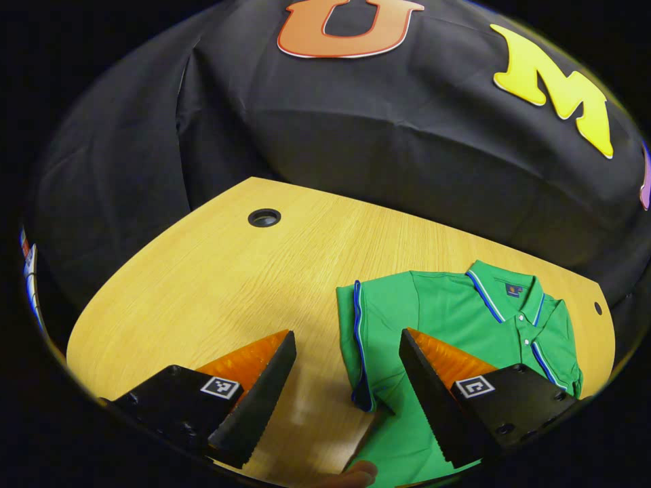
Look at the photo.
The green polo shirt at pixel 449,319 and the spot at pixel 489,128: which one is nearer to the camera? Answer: green polo shirt at pixel 449,319
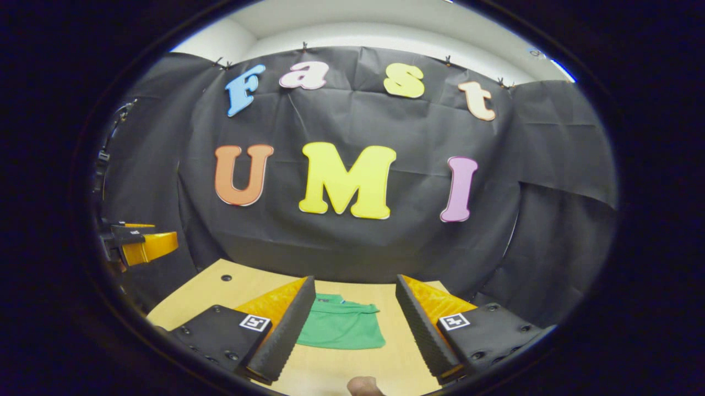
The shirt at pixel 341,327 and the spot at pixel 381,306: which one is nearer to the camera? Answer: shirt at pixel 341,327
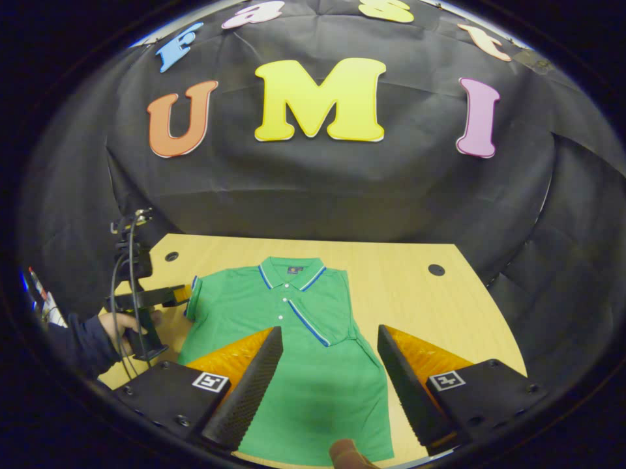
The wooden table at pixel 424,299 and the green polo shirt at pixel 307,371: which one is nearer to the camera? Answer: green polo shirt
